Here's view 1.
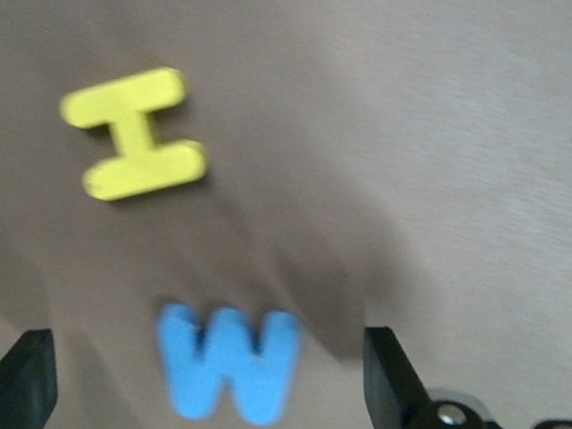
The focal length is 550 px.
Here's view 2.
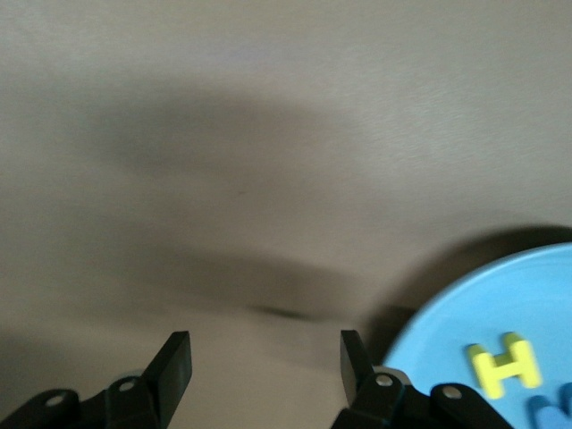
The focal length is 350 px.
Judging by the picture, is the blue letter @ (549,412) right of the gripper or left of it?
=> right
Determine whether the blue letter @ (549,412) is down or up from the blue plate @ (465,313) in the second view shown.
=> down
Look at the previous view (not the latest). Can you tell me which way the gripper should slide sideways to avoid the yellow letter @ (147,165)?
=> right
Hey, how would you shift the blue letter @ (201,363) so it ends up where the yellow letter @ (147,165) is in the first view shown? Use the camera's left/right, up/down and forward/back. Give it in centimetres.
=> 1.3 to the left / 5.6 up / 1.0 back
